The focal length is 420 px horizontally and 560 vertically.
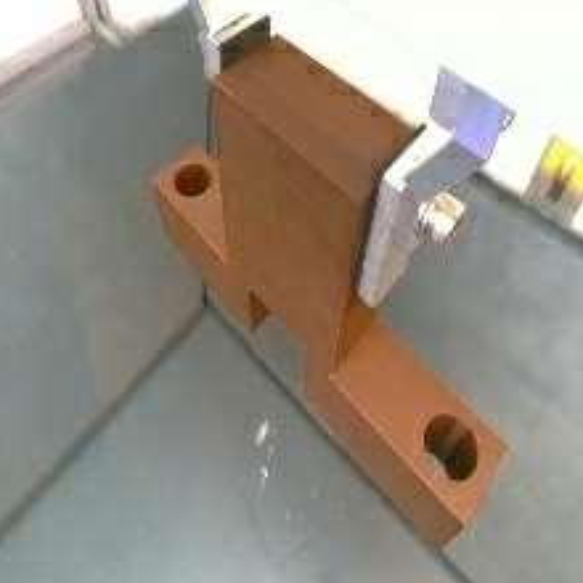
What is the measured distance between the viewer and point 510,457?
307 mm

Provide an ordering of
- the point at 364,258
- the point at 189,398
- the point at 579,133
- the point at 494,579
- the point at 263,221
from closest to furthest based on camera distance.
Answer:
1. the point at 579,133
2. the point at 364,258
3. the point at 263,221
4. the point at 494,579
5. the point at 189,398

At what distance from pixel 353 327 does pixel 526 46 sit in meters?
0.11

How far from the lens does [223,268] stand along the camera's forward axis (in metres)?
0.20

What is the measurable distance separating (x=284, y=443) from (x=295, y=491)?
0.110 ft

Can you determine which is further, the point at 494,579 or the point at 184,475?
the point at 184,475

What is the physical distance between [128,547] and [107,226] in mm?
211

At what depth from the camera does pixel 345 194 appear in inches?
4.56

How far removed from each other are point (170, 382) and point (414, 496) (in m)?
0.29

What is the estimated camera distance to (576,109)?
0.06 meters

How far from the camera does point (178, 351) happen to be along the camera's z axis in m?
0.42

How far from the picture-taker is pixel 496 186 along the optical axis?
291mm

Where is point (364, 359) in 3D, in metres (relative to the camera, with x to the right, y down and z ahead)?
(0.031, 0.022, 0.178)

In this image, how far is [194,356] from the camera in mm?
419

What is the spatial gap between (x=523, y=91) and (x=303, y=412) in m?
0.35

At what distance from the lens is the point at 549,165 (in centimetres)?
26.3

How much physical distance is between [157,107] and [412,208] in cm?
35.2

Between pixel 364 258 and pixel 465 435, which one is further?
pixel 465 435

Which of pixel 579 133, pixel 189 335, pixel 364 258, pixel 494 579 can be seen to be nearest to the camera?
pixel 579 133

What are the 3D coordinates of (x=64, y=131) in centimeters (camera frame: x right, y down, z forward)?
(-19.7, -10.5, 35.1)

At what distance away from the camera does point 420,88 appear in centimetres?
40.4

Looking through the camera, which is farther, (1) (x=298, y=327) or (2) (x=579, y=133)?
(1) (x=298, y=327)

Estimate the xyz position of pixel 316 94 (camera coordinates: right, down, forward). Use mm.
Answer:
(8, -49, 136)
